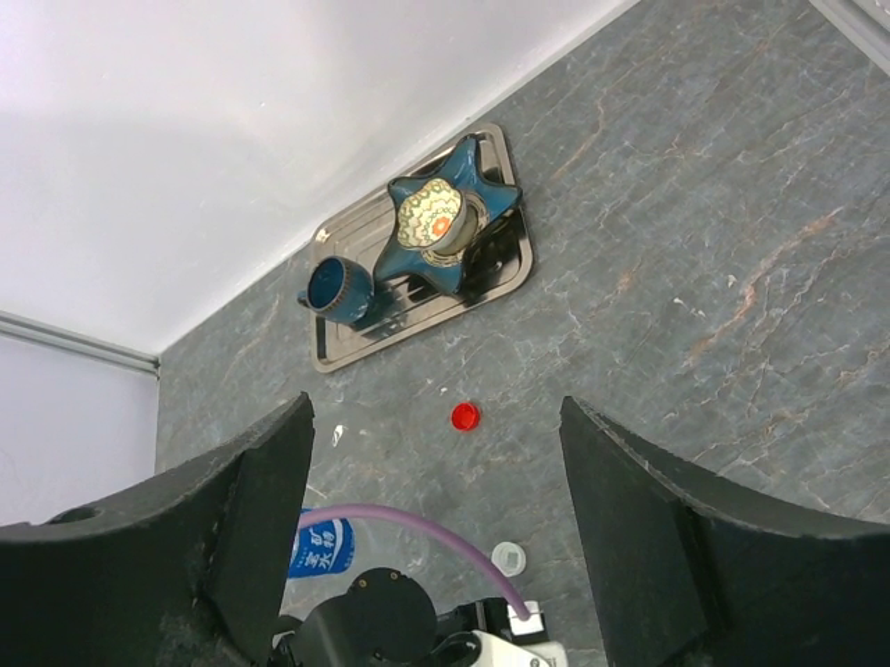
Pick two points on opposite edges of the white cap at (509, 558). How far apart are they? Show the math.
Physical size ≈ 3.2 cm
Opposite edges: (497, 544), (521, 571)
Size in pixels = √((521 - 497)² + (571 - 544)²) = 36 px
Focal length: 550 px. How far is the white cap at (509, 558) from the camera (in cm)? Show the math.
Depth = focal length · physical size / size in pixels = 550 · 3.2 / 36 = 48.9 cm
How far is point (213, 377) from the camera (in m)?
0.916
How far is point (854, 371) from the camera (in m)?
0.408
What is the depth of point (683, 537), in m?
0.074
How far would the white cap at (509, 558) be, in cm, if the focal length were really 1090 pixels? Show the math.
Depth = focal length · physical size / size in pixels = 1090 · 3.2 / 36 = 96.9 cm
